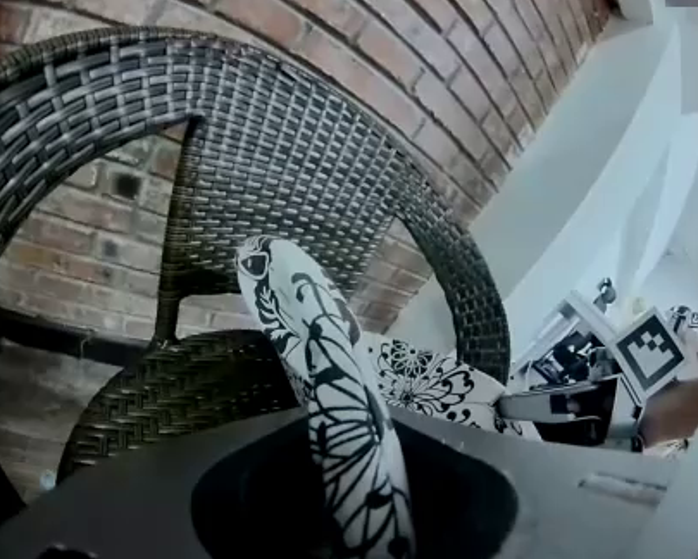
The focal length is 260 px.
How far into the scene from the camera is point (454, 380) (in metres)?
0.278

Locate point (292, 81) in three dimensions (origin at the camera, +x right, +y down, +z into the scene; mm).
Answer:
(-60, -207, 230)

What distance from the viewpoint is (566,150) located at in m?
0.467

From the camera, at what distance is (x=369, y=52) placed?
0.314 metres

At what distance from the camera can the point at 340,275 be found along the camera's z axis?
36.7 centimetres

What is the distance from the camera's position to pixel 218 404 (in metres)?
0.227

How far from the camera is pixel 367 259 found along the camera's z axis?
0.376m

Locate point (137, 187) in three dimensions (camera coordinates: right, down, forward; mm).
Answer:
(-313, -135, 310)

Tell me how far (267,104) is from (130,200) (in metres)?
0.274

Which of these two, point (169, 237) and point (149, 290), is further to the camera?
point (149, 290)

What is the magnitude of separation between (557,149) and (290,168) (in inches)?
24.89

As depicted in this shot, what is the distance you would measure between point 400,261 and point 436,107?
1.150 ft

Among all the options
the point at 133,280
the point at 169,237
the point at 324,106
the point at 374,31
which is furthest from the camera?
the point at 133,280

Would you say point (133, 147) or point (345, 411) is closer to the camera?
point (345, 411)

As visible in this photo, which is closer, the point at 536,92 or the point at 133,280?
the point at 133,280

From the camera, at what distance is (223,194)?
0.747 feet

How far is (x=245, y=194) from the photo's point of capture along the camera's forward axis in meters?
0.245

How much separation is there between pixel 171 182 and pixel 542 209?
72.7 centimetres

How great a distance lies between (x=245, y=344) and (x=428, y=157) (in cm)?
45.8

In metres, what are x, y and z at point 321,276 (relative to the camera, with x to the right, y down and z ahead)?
(-0.011, -0.001, 0.100)

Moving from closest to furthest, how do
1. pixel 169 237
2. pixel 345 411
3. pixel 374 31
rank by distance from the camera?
pixel 345 411, pixel 169 237, pixel 374 31

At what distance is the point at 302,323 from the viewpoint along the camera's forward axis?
94 mm

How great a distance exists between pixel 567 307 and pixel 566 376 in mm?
1484
